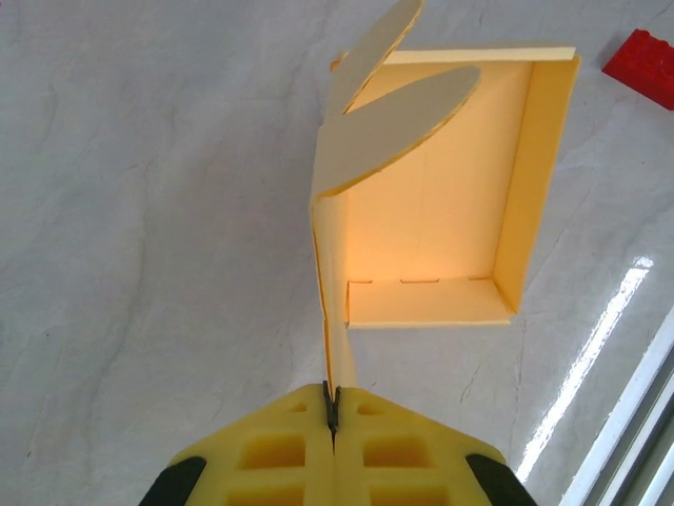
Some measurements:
estimated 3D distance, the paper box at (432, 211) to the block at (641, 69)	23.6 centimetres.
depth reading for the surface at (417, 71)	19.0 centimetres.
the paper box at (432, 211) compared to the block at (641, 69), nearer	The paper box.
the surface at (136, 344) depth	35.8 centimetres.
